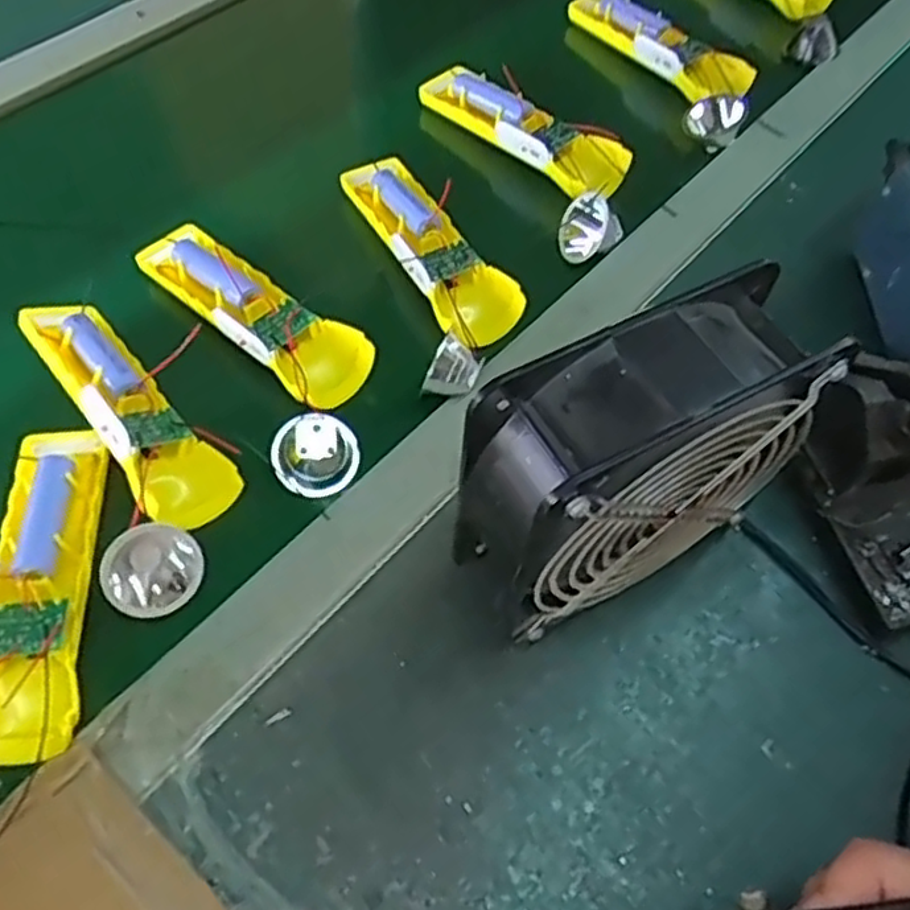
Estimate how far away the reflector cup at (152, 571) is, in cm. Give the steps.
Opposite edges: (98, 571), (205, 571)
Physical span ≈ 5.0 cm
Span in the image = 205 - 98 = 107 px
Focal length ≈ 850 px
Depth = focal length · physical span / span in the image = 850 · 5.0 / 107 = 39.7 cm
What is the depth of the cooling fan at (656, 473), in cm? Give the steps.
Opposite edges: (477, 557), (845, 339)
Physical span ≈ 18.3 cm
Span in the image = √((845 - 477)² + (557 - 339)²) = 428 px
Depth = focal length · physical span / span in the image = 850 · 18.3 / 428 = 36.3 cm
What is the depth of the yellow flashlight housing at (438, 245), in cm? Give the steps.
Opposite edges: (344, 171), (504, 337)
Physical span ≈ 13.9 cm
Span in the image = √((504 - 344)² + (337 - 171)²) = 231 px
Depth = focal length · physical span / span in the image = 850 · 13.9 / 231 = 51.1 cm
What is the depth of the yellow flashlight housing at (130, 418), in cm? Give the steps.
Opposite edges: (25, 308), (215, 520)
Physical span ≈ 14.6 cm
Span in the image = √((215 - 25)² + (520 - 308)²) = 285 px
Depth = focal length · physical span / span in the image = 850 · 14.6 / 285 = 43.5 cm
